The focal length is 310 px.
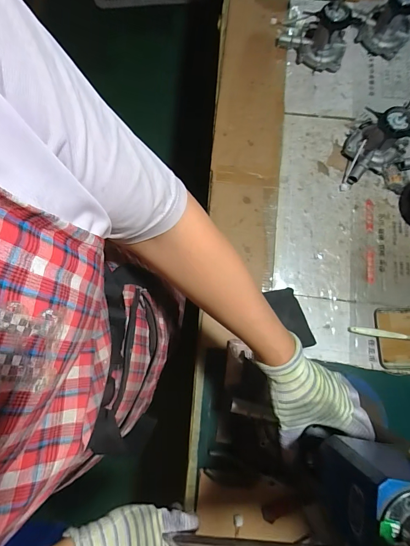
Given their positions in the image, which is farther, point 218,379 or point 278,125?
point 278,125

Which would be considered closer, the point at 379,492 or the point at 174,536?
the point at 379,492

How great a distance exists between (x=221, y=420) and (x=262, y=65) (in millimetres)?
801

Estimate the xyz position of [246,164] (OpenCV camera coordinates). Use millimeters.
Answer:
(92, -243, 682)

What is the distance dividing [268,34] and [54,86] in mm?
801

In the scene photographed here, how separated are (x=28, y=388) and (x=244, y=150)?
2.134 ft

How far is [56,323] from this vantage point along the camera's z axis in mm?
170

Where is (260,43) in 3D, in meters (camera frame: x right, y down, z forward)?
(0.137, -0.569, 0.748)

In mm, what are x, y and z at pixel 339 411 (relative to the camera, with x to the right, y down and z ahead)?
(157, 161, 366)

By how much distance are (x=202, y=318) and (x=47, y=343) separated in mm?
477

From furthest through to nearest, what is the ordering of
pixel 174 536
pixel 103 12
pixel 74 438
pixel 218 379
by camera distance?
pixel 103 12, pixel 218 379, pixel 174 536, pixel 74 438

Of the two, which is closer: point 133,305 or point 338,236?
point 133,305

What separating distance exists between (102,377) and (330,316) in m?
0.504

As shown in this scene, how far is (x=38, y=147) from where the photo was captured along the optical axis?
5.75 inches

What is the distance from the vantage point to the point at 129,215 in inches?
9.27

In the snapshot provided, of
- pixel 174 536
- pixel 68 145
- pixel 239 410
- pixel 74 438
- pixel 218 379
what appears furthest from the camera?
pixel 218 379

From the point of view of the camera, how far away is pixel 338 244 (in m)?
0.654

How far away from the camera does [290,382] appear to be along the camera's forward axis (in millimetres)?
359

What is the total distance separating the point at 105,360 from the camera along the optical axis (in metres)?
0.253

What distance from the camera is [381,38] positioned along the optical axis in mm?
715

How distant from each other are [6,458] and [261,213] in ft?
1.940

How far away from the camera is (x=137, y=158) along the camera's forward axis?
22.4 cm

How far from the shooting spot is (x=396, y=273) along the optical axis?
2.112 ft
